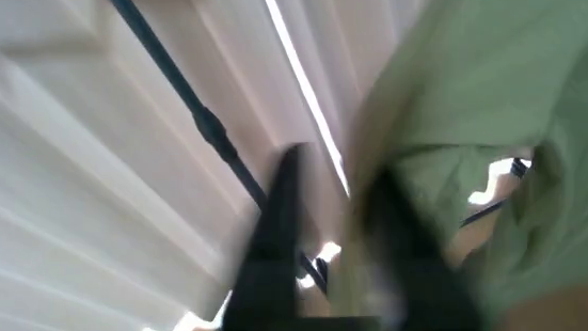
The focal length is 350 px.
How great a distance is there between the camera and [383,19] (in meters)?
0.653

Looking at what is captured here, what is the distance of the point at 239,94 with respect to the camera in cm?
68.7

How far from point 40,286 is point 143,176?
0.473 metres

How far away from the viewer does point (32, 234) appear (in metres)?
0.761

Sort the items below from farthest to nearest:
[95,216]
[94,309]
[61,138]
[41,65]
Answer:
[94,309] > [95,216] > [61,138] > [41,65]

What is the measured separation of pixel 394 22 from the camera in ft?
2.146

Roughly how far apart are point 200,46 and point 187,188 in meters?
0.332

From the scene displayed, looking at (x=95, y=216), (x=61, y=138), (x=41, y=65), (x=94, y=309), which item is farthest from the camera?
(x=94, y=309)

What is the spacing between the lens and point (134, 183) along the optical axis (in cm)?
71.6

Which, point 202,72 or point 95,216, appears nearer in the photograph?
point 202,72

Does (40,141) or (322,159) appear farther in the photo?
(322,159)

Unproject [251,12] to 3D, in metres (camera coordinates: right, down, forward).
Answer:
(-0.069, -0.248, 0.569)

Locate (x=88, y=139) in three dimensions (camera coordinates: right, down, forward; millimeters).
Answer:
(-367, -47, 631)

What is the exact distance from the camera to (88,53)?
1.827 feet

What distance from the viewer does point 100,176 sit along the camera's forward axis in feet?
2.347

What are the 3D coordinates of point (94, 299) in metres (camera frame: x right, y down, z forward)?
(-0.555, 0.373, 0.981)

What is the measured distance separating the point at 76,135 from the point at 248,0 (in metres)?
0.381

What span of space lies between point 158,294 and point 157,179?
0.464 metres

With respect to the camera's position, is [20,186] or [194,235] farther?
[194,235]

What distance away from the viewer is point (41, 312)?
3.172 ft

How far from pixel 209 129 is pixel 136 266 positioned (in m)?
0.617

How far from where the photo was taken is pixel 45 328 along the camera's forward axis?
102.8 cm

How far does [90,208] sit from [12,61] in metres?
0.364
